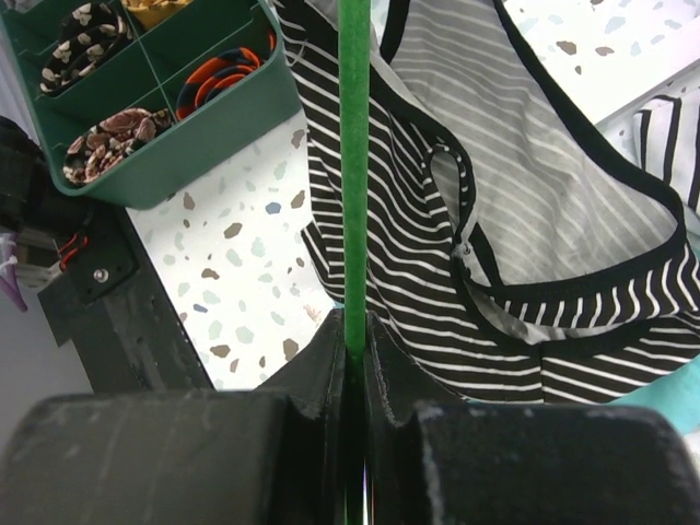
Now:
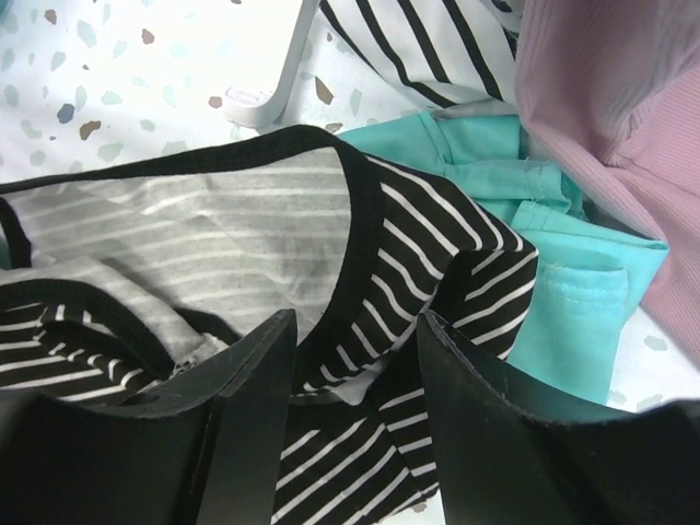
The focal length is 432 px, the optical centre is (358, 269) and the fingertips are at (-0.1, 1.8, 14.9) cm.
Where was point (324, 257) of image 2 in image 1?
[591, 253]
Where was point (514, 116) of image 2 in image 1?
out of view
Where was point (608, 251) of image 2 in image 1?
out of view
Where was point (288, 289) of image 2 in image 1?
[568, 252]
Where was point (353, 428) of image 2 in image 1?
[518, 358]
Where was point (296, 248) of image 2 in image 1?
[588, 236]
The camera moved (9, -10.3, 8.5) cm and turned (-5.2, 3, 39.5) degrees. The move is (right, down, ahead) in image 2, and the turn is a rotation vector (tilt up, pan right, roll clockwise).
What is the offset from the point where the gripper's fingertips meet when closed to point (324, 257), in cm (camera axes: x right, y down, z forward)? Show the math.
Same point in image 1: (591, 253)
Lens distortion: small
Corrected for the turn = (591, 253) rotated by (5.2, -3, -39.5) degrees = (493, 80)
Parallax in y = 80 - 257 = -177 px
Pixels from centre = 80 - 269 = -189 px
Depth = (focal length · move down - pixels from centre · move ahead) / parallax = (432 · (-10.3) - (-189) · 8.5) / (-177) = (-4449.6 - (-1606.5)) / (-177) = -2843.1 / (-177) = 16.1 cm
Right of the camera = (x - centre x) · depth / focal length = (324 - 358) · 16.1 / 432 = -1.3 cm
Down from the camera = (y - centre y) · depth / focal length = (257 - 269) · 16.1 / 432 = -0.4 cm
From the fingertips = (right, down, depth) - fingertips = (-1.3, -0.4, 16.1) - (-0.1, 1.8, 14.9) = (-1.2, -2.2, 1.2) cm
Would closing now pinch that exact spot? no
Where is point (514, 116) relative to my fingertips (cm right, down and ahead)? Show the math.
Same point in image 1: out of view, so can't triangulate
Estimated depth ≈ 22.2 cm
Right of the camera = (x - centre x) · depth / focal length = (514 - 358) · 22.2 / 432 = 8.0 cm
Down from the camera = (y - centre y) · depth / focal length = (116 - 269) · 22.2 / 432 = -7.9 cm
From the fingertips = (right, down, depth) - fingertips = (8.0, -7.9, 22.2) - (-0.1, 1.8, 14.9) = (8.1, -9.7, 7.3) cm
Would closing now pinch that exact spot? no
